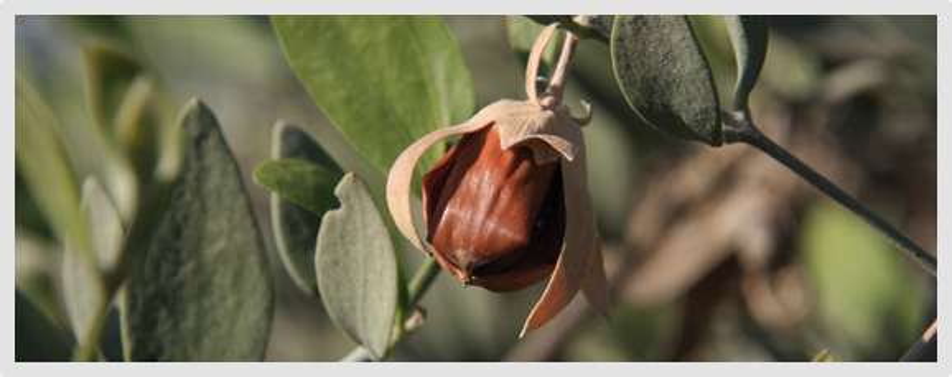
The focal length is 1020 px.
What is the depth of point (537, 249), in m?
0.093
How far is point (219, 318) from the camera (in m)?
0.113
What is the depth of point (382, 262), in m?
0.099
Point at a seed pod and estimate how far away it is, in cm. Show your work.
Pixel: (513, 196)
Opposite edges: (532, 328), (542, 32)
Size in the image = √((542 - 532)² + (328 - 32)²) = 296 px
True size ≈ 2.7 cm
Depth = focal length × true size / size in the image = 1020 × 2.7 / 296 = 9.3 cm
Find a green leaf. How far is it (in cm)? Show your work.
Pixel: (203, 262)
Opposite edges: (193, 358), (206, 107)
Size in the image = √((206 - 193)² + (358 - 107)²) = 251 px
True size ≈ 2.8 cm
Depth = focal length × true size / size in the image = 1020 × 2.8 / 251 = 11.4 cm
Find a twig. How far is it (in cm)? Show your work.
Pixel: (766, 145)
Opposite edges: (723, 114), (938, 275)
Size in the image = √((938 - 723)² + (275 - 114)²) = 269 px
True size ≈ 2.6 cm
Depth = focal length × true size / size in the image = 1020 × 2.6 / 269 = 9.9 cm
